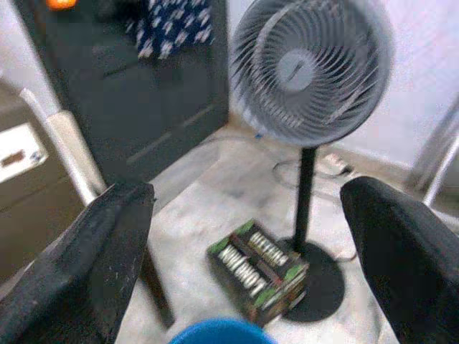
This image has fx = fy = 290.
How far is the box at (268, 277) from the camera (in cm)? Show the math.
Physical span: about 25.9 cm
Edges: (238, 228), (289, 310)
Span in the image = sqrt((289 - 238)^2 + (310 - 228)^2) = 97 px
Distance = focal length * physical span / span in the image = 290 * 25.9 / 97 = 77.4 cm
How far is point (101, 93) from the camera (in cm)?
92.9
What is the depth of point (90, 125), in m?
0.93
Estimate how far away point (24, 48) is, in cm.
72.8
